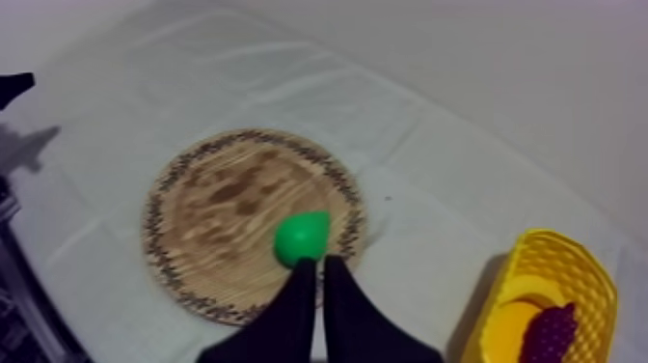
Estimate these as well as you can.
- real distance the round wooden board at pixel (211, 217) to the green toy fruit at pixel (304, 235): 0.142 meters
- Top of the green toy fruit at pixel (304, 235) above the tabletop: 0.058 meters
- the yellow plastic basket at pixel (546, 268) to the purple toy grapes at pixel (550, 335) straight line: 0.094 meters
